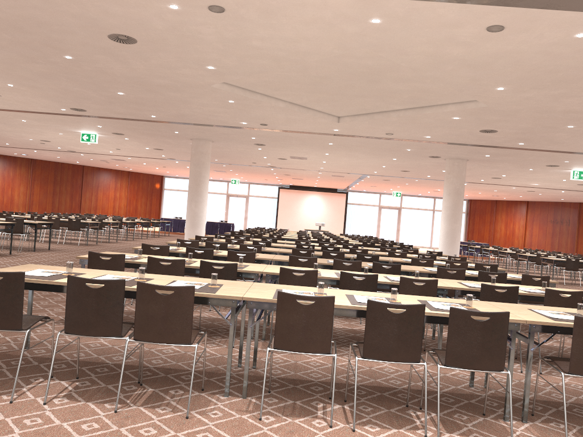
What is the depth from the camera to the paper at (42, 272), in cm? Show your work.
Edges: (25, 271), (63, 273)
Real span parallel to the image plane ~ 33.9 cm
Apparent span = sqrt((63 - 25)**2 + (273 - 271)**2) = 38 px
Focal length ~ 500 px
Distance from the camera = focal length * real span / apparent span = 500 * 33.9 / 38 = 446.1 cm
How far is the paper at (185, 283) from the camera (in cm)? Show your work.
Edges: (167, 284), (207, 284)
Real span parallel to the image plane ~ 35.0 cm
Apparent span = 207 - 167 = 40 px
Distance from the camera = focal length * real span / apparent span = 500 * 35.0 / 40 = 437.5 cm
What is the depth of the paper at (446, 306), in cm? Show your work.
Edges: (430, 305), (466, 308)
Real span parallel to the image plane ~ 31.3 cm
Apparent span = sqrt((466 - 430)**2 + (308 - 305)**2) = 36 px
Distance from the camera = focal length * real span / apparent span = 500 * 31.3 / 36 = 434.7 cm
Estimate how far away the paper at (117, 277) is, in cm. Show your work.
Edges: (93, 277), (133, 279)
Real span parallel to the image plane ~ 35.3 cm
Apparent span = sqrt((133 - 93)**2 + (279 - 277)**2) = 40 px
Distance from the camera = focal length * real span / apparent span = 500 * 35.3 / 40 = 441.2 cm
